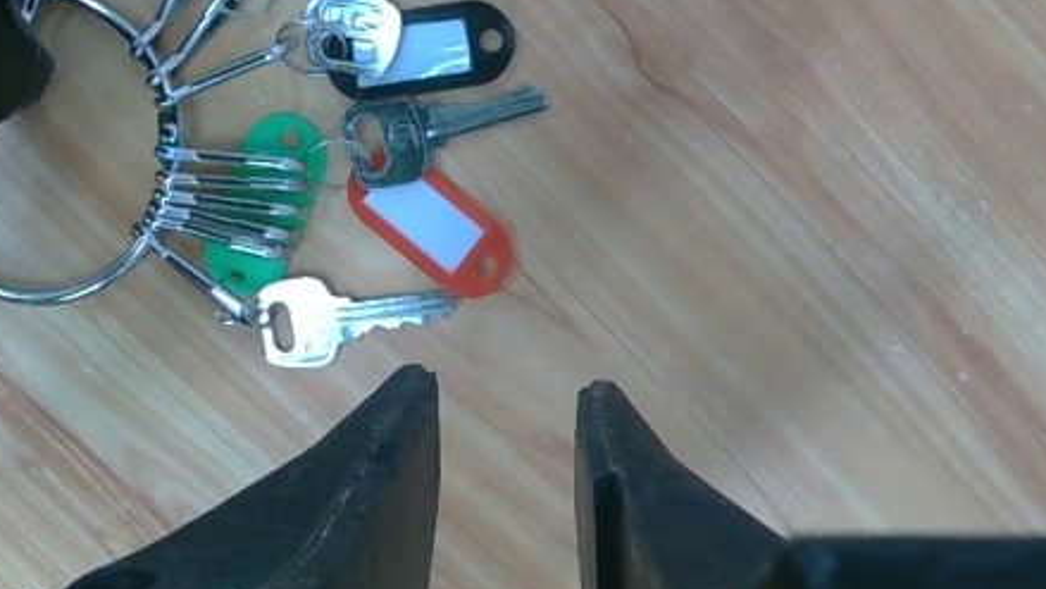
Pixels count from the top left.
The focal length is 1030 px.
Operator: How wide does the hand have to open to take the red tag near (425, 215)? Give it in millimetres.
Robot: 22 mm.
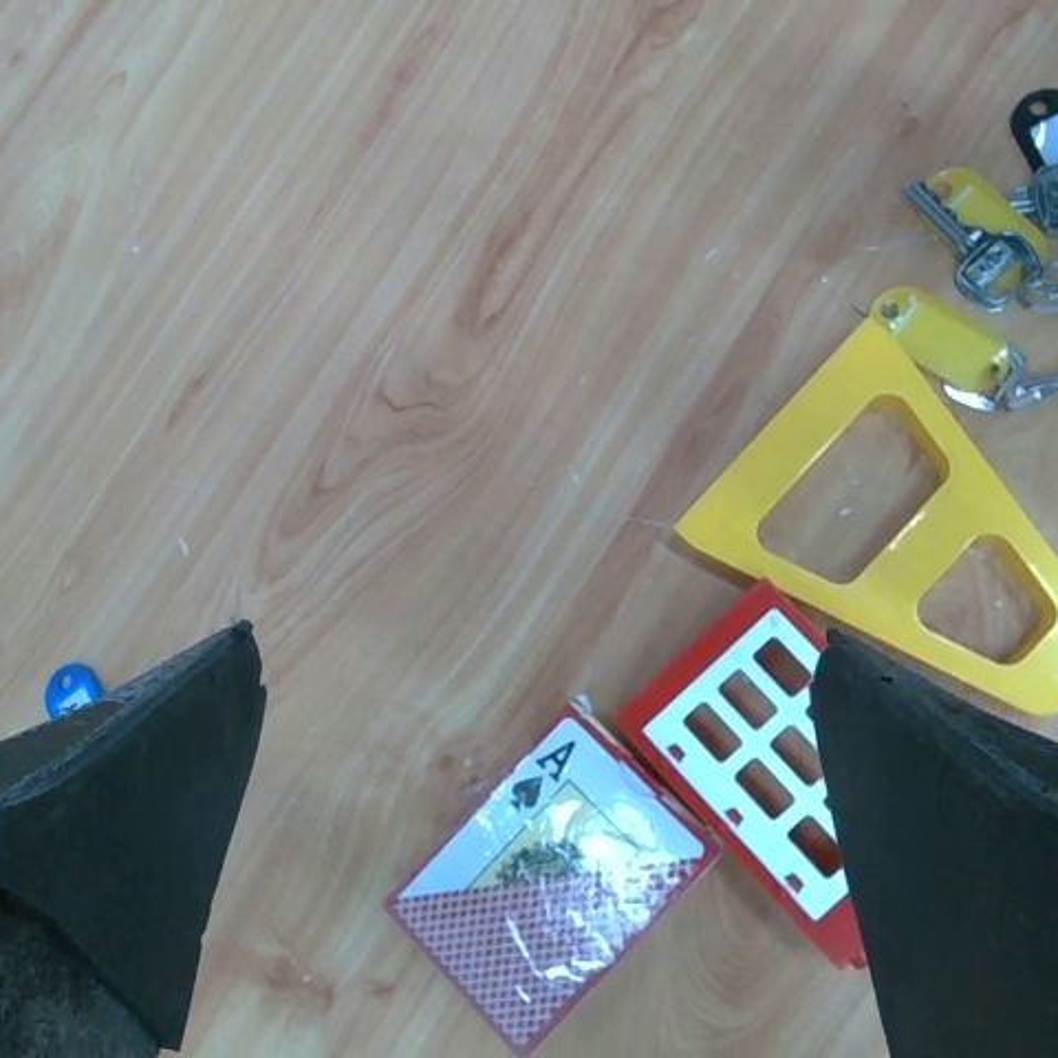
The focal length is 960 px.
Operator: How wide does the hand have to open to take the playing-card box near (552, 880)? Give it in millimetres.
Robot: 62 mm.
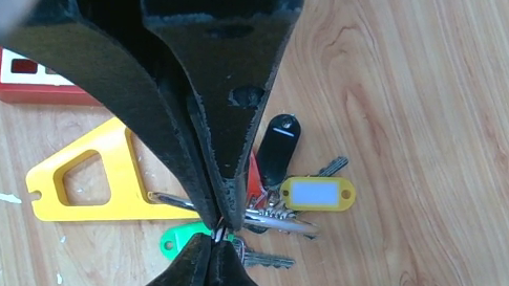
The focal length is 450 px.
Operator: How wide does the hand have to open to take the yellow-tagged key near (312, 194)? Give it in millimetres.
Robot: 22 mm.
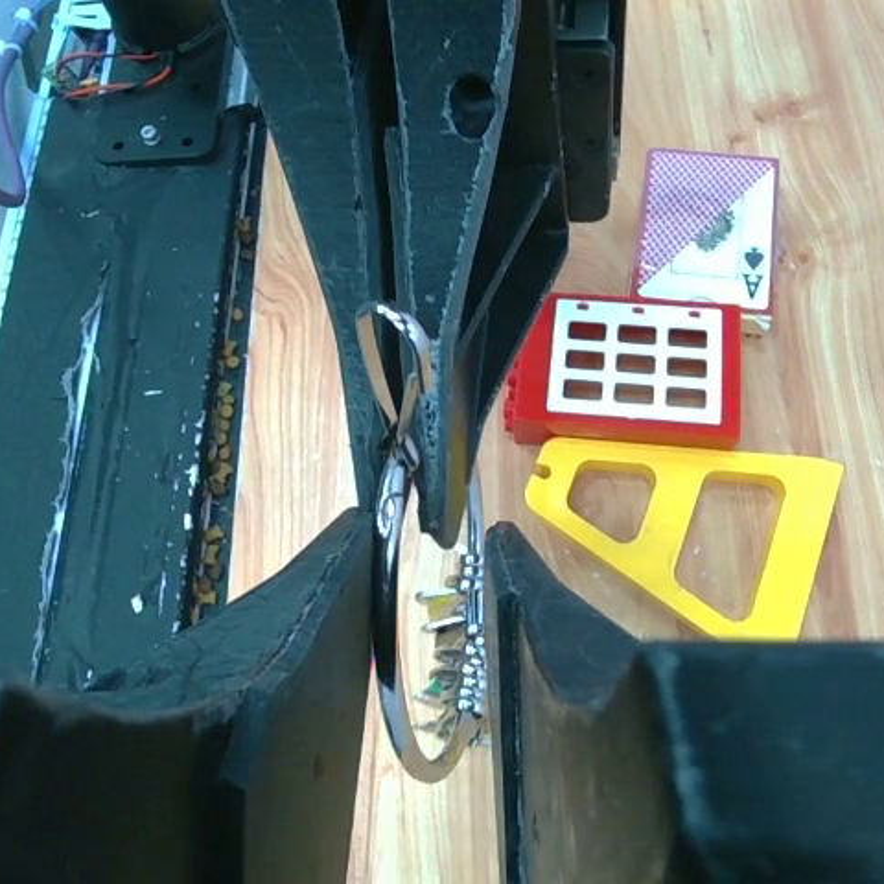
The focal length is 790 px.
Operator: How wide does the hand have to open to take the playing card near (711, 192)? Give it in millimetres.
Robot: 62 mm.
